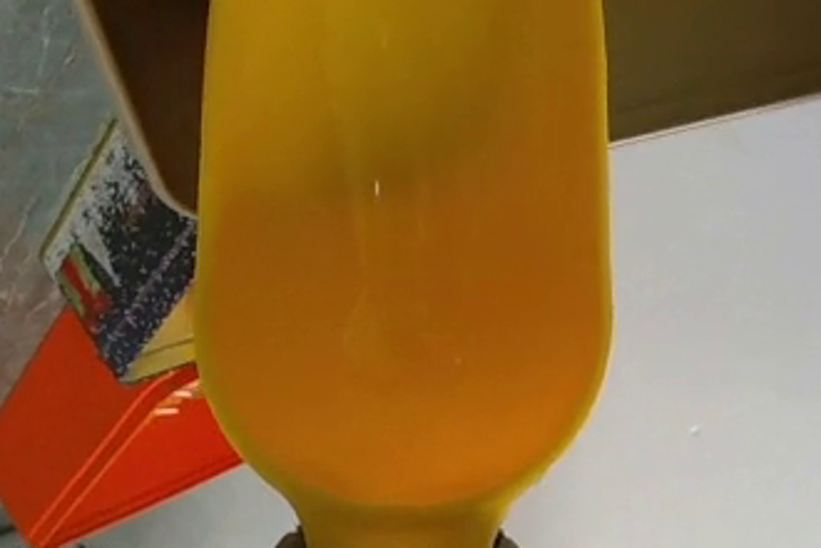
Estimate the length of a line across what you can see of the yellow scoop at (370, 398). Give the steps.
Actual span: about 4.8 cm
Endpoints: (210, 398), (595, 398)
Span in the image = 595 - 210 = 385 px
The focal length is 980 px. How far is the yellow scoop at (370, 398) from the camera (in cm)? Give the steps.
Depth = focal length * actual span / span in the image = 980 * 4.8 / 385 = 12.2 cm
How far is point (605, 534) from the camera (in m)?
0.630
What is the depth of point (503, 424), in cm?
12.1
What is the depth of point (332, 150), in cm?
12.5
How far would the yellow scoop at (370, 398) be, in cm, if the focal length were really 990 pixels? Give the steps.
Depth = focal length * actual span / span in the image = 990 * 4.8 / 385 = 12.3 cm
